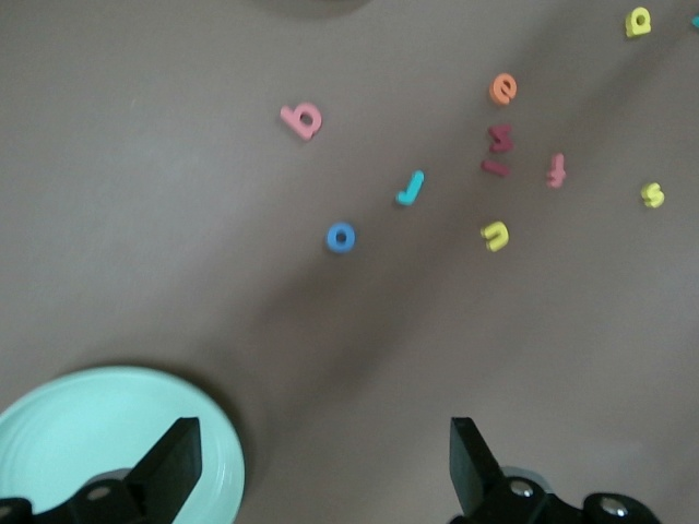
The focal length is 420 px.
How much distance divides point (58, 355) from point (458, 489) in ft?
1.09

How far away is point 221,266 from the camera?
1.177ft

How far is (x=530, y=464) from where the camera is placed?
0.47 m

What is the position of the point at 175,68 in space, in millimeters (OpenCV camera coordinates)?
(-140, -156, 331)

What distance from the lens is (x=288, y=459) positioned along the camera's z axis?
0.40m

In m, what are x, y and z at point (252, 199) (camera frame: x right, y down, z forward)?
(-0.085, -0.057, 0.359)

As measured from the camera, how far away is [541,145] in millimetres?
429

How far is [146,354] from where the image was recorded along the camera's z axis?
0.35 m

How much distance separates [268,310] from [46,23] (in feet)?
0.89

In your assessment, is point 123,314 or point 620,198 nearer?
point 123,314

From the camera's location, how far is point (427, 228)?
40.6 cm

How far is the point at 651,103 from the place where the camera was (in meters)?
0.46

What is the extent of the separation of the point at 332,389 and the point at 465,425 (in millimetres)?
272

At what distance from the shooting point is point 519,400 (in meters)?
0.46

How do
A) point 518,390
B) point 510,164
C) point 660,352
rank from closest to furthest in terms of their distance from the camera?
point 510,164, point 518,390, point 660,352

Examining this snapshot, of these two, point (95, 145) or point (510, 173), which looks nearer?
point (95, 145)

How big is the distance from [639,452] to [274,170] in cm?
54.5
